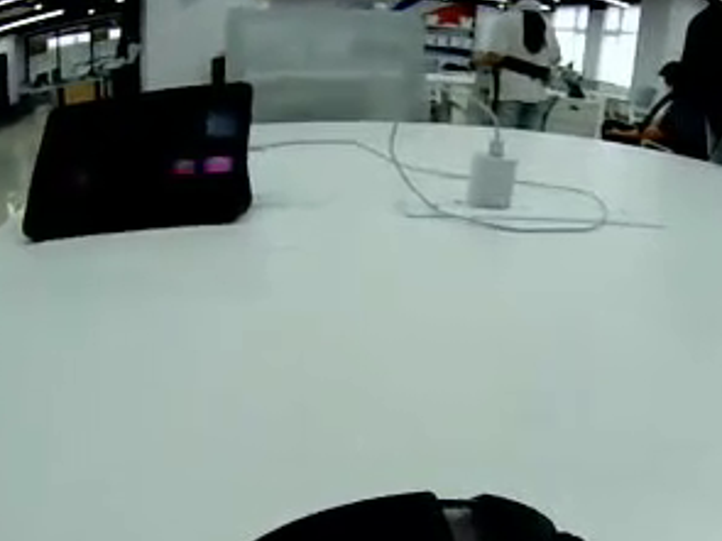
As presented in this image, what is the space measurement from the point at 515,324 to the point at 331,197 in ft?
0.96

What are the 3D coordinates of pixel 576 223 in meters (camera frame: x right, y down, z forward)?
(0.226, -0.055, 0.517)

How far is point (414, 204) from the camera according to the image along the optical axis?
0.54 meters

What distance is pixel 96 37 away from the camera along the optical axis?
15.733 ft

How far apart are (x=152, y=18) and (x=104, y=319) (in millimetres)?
5307

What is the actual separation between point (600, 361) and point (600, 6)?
7149mm

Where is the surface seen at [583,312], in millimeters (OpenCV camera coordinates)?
(153, 26, 334)

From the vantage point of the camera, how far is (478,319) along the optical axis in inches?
12.57

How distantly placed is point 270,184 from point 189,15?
4.96m

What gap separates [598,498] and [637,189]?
0.67 metres

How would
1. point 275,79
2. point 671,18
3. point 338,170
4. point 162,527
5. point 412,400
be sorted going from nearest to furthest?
point 162,527 → point 412,400 → point 338,170 → point 275,79 → point 671,18

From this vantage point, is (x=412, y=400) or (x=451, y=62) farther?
(x=451, y=62)

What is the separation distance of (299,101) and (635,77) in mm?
5971

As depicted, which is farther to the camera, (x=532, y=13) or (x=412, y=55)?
(x=532, y=13)

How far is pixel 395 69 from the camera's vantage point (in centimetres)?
117.8

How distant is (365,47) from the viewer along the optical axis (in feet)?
3.77

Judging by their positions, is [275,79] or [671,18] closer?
[275,79]

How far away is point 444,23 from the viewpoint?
18.961 feet

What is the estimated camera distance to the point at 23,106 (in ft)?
15.14

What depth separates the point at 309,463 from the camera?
0.669 feet

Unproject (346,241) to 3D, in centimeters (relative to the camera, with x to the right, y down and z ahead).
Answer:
(-1.3, -2.5, 43.3)

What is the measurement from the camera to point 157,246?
1.395ft

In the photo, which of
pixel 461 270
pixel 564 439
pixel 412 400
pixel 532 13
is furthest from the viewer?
pixel 532 13
